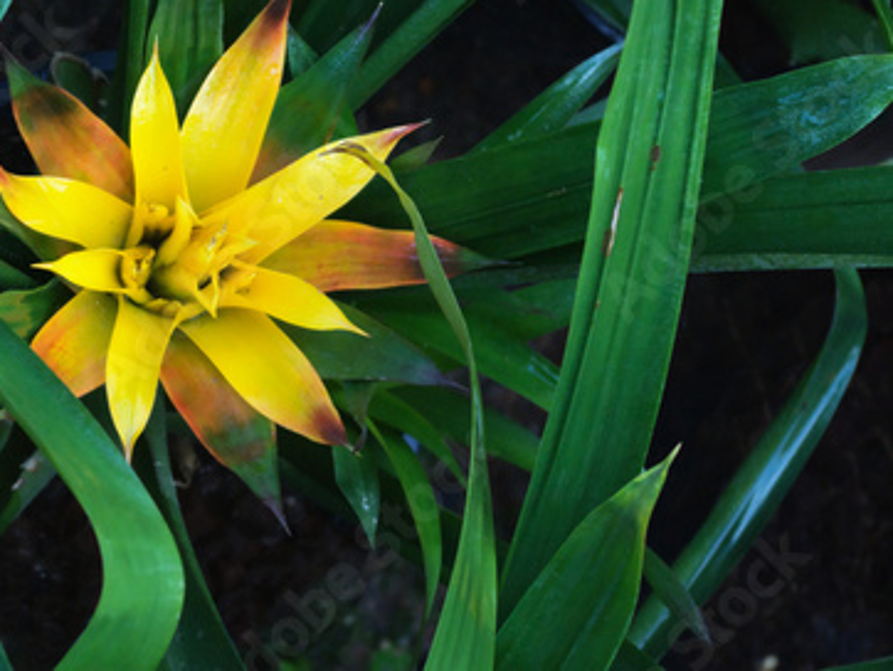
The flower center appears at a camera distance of 50 cm.
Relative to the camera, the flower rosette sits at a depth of 49 cm.
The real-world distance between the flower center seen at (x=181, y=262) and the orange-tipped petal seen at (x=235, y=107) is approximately 5 cm.
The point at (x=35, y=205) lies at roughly 48 cm from the camera.
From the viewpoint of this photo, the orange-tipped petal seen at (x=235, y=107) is 49 cm away.
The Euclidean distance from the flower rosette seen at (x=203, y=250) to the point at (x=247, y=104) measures 5 cm.
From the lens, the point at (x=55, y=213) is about 48 cm away.
